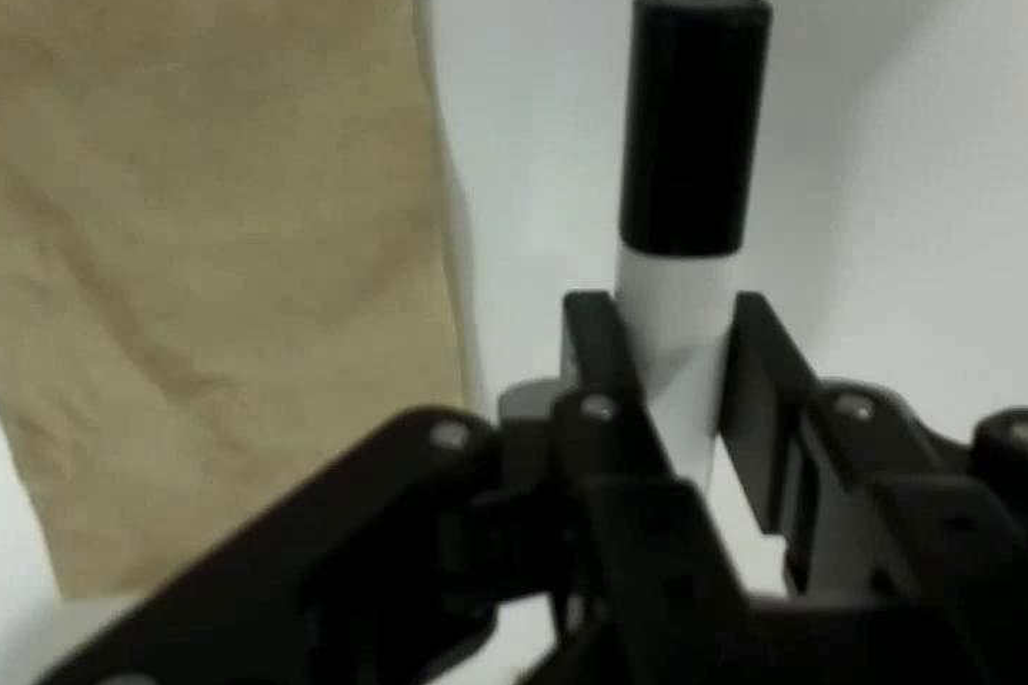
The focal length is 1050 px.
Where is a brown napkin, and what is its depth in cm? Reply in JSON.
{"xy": [130, 53], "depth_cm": 19.0}
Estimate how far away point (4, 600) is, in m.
0.269
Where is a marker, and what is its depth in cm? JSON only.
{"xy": [701, 20], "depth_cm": 13.9}
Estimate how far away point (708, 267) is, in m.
0.153
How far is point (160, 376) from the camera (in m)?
0.227
